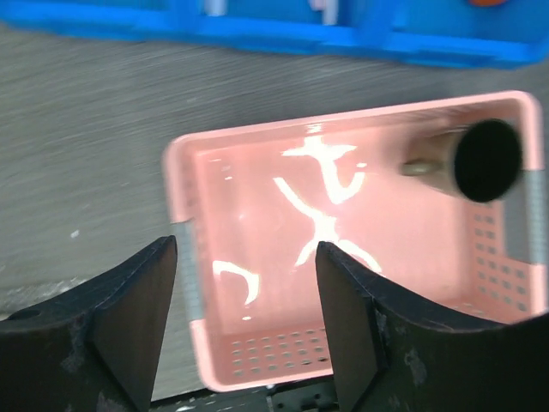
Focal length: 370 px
Q: Please tell me the depth of pixel (57, 366) as seen from the camera. (in millimetres) Reply in plain English.
A: 58 millimeters or so.
Q: How much extra depth does pixel (147, 271) have over pixel (451, 366) in millimetres? Reply in plain English.
A: Roughly 56 millimeters.
Q: Say the depth of pixel (358, 150). (in millimetres) Reply in plain English.
A: Pixel (358, 150) sits about 374 millimeters away.
Q: Check whether the distance from the camera to pixel (326, 62) is below 300 millimeters.
A: no
Q: Is pixel (40, 178) at less than 200 millimeters from the camera?
A: no
Q: From where this photo was taken, how far away is pixel (366, 164) in millimetres? Reply in plain English.
A: It's 377 millimeters away.
